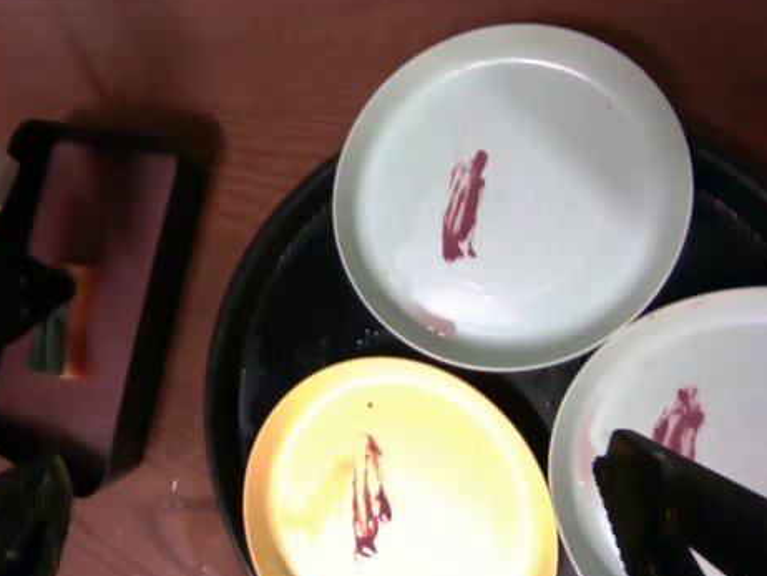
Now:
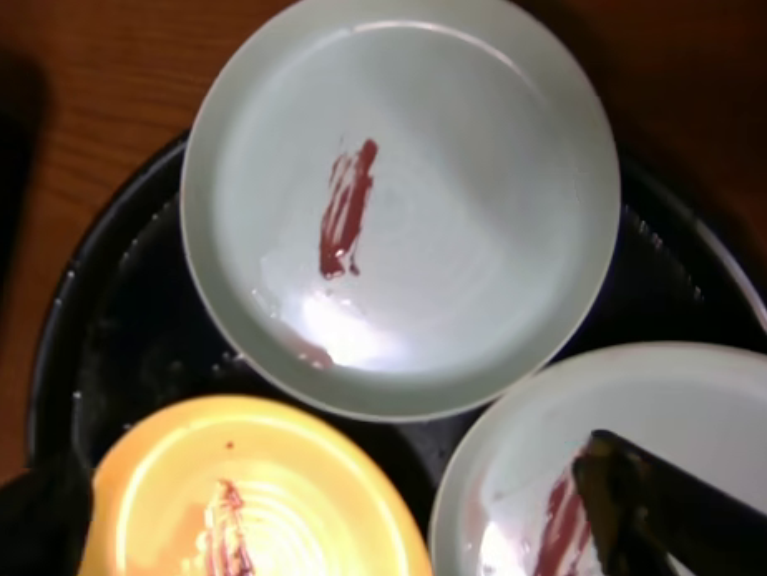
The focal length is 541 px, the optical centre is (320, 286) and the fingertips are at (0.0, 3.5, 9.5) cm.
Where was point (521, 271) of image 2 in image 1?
[619, 237]
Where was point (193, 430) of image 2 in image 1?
[340, 393]
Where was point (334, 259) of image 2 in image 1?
[455, 246]
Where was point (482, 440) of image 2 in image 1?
[587, 387]
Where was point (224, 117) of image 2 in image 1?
[365, 143]
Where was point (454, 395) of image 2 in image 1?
[562, 347]
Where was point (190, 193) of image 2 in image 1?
[339, 203]
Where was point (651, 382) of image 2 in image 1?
[736, 324]
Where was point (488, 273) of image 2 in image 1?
[592, 242]
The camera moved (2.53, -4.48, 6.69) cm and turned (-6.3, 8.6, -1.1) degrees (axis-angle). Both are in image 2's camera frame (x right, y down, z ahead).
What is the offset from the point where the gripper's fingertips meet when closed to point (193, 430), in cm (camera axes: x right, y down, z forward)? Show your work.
In image 1: (340, 393)
Lens distortion: small
With the camera's turn undone = (340, 393) rotated by (6.3, -8.6, 1.1) degrees = (257, 332)
Disparity in y = 332 - 430 = -98 px
Pixels from centre = 332 - 286 = 46 px
Depth = (focal length * move down - pixels from centre * move ahead) / disparity = (541 * (-4.48) - 46 * 6.69) / (-98) = (-2423.68 - 307.74) / (-98) = -2731.42 / (-98) = 27.9 cm
Right of the camera = (x - centre x) * depth / focal length = (193 - 320) * 27.9 / 541 = -6.5 cm
Down from the camera = (y - centre y) * depth / focal length = (430 - 286) * 27.9 / 541 = 7.4 cm
Offset = (right, down, depth) - fingertips = (-6.5, 7.4, 27.9) - (0.0, 3.5, 9.5) = (-6.5, 3.9, 18.4) cm
Between the fingers? no
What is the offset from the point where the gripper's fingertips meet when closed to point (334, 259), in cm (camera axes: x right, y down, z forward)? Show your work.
In image 1: (455, 246)
Lens distortion: small
With the camera's turn undone = (455, 246) rotated by (6.3, -8.6, 1.1) degrees = (374, 189)
Disparity in y = 189 - 259 = -70 px
Pixels from centre = 189 - 286 = -97 px
Depth = (focal length * move down - pixels from centre * move ahead) / disparity = (541 * (-4.48) - (-97) * 6.69) / (-70) = (-2423.68 - (-648.93)) / (-70) = -1774.75 / (-70) = 25.4 cm
Right of the camera = (x - centre x) * depth / focal length = (334 - 320) * 25.4 / 541 = 0.7 cm
Down from the camera = (y - centre y) * depth / focal length = (259 - 286) * 25.4 / 541 = -1.3 cm
Offset = (right, down, depth) - fingertips = (0.7, -1.3, 25.4) - (0.0, 3.5, 9.5) = (0.7, -4.8, 15.9) cm
Between the fingers? no
